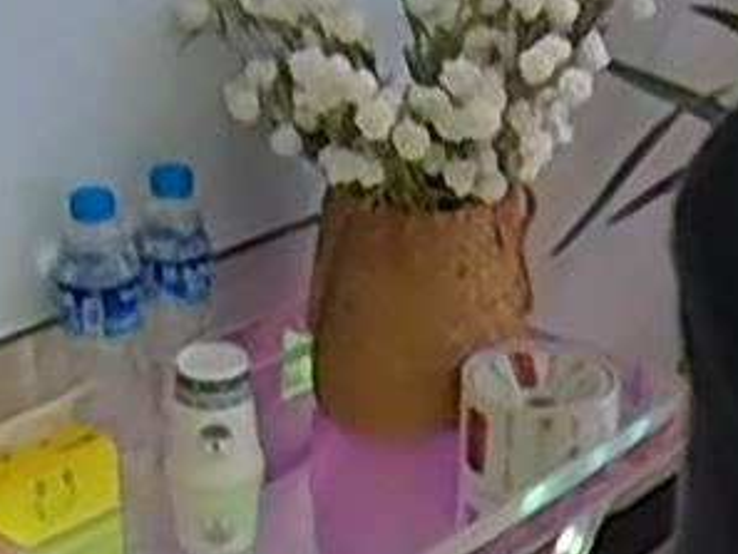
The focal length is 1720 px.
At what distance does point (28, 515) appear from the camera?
50.33 inches

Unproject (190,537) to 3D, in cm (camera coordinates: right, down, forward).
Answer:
(-14.0, 20.5, 136.9)

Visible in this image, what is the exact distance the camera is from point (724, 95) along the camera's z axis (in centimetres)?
186.5

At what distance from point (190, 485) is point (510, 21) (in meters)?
0.45

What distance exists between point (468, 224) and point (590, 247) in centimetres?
59.0

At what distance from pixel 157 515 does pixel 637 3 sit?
0.58 meters

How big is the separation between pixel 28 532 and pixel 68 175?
26.5cm

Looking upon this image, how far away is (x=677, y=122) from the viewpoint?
186.9 cm

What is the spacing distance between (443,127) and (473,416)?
234 mm

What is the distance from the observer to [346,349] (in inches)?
54.29

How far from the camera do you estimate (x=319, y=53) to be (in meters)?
1.30

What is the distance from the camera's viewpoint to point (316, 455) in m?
1.60

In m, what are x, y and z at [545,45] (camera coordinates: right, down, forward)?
(0.128, -0.168, 1.251)

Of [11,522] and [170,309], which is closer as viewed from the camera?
[11,522]

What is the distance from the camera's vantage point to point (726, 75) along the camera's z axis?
1950 millimetres

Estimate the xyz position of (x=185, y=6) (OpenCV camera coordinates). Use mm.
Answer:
(-145, -214, 1381)

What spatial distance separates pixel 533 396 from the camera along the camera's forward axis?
54.12 inches

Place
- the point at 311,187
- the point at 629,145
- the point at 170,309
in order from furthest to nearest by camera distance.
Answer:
the point at 629,145 → the point at 311,187 → the point at 170,309

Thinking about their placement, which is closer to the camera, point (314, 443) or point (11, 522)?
point (11, 522)

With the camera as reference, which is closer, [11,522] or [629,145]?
[11,522]

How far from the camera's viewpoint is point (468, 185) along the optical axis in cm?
133.0

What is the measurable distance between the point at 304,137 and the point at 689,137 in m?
0.62

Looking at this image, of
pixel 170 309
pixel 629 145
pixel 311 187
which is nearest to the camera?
pixel 170 309
